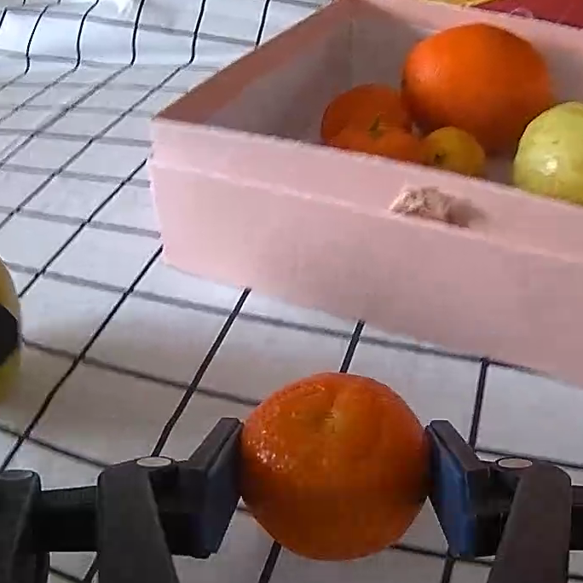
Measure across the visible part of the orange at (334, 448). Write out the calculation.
Physical size ~ 3.8 cm
Edge pixels: (334, 373), (334, 559)
Apparent size = 559 - 373 = 186 px
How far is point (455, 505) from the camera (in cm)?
10.1
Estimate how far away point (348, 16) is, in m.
0.352
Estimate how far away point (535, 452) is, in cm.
18.9
